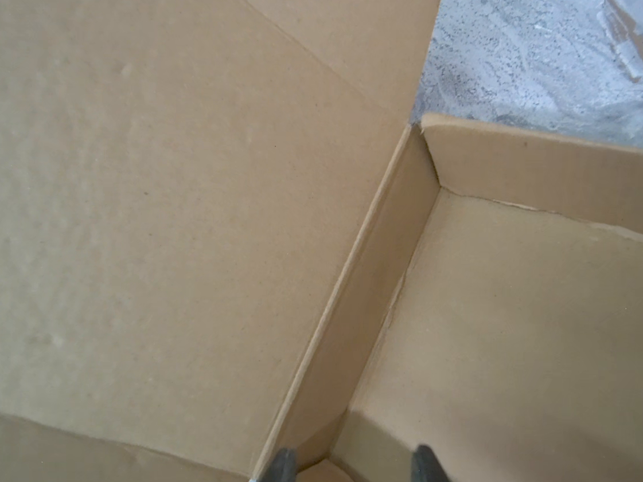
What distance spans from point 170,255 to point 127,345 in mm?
26

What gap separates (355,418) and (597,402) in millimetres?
101

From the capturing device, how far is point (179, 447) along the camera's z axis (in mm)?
122

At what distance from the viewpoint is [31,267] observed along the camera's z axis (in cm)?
9.8

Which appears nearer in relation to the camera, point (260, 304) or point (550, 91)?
point (260, 304)

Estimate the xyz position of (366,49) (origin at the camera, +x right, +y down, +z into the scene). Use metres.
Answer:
(0.016, -0.064, 0.137)

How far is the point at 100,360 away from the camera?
0.108 meters

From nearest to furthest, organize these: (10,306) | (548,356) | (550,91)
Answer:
(10,306) → (548,356) → (550,91)

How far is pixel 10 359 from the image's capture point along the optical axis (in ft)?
0.322

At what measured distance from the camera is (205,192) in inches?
4.61

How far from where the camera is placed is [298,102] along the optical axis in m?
0.127

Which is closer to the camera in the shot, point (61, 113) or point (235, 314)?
point (61, 113)

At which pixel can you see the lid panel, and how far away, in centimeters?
(66, 179), 10.0 centimeters

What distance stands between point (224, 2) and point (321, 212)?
0.216ft

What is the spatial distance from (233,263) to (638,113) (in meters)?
0.179

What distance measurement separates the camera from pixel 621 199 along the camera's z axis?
5.13 inches

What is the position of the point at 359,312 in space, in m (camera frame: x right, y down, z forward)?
(0.017, 0.029, 0.165)

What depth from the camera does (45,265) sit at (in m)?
0.100
